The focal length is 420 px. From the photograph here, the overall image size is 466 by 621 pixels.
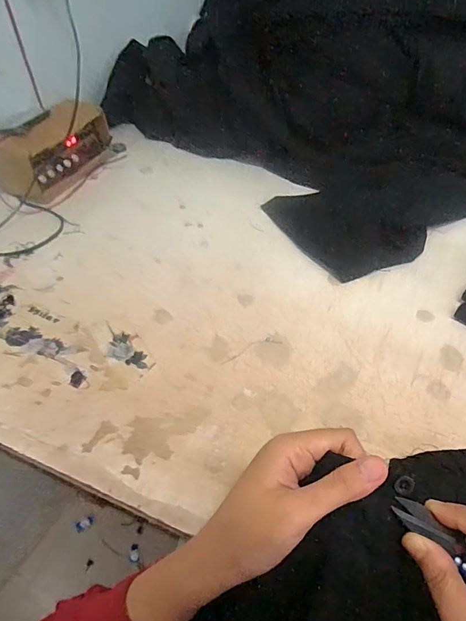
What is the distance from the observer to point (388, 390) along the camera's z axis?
0.441 meters

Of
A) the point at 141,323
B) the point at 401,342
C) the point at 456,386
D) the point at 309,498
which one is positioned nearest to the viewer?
the point at 309,498

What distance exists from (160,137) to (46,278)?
0.399 meters

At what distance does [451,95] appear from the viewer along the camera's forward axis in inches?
27.93

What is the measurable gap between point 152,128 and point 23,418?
0.604 meters

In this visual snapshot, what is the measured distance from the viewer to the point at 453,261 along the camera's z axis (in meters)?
0.586

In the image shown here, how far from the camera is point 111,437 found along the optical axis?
430 mm

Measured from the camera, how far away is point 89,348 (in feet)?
1.693

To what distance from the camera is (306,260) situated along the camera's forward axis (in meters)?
0.615

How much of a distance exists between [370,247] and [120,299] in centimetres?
35.9

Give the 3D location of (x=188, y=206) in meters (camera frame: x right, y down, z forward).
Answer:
(-0.065, -0.159, 0.709)

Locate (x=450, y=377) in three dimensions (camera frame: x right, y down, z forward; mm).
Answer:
(250, 78, 448)

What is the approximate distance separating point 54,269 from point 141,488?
34.1 cm

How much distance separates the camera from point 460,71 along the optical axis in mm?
713

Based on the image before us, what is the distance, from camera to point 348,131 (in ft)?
2.366

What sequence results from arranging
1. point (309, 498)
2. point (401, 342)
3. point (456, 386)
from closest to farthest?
point (309, 498)
point (456, 386)
point (401, 342)

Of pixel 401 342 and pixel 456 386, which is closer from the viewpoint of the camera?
pixel 456 386

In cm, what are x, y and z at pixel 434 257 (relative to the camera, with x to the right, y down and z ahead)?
(29.7, -7.7, 59.3)

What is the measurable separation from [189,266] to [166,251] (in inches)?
1.82

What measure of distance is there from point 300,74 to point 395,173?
23.8 cm

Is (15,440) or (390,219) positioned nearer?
(15,440)

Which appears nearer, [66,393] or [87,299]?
[66,393]

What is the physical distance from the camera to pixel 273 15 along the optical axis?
2.592 feet
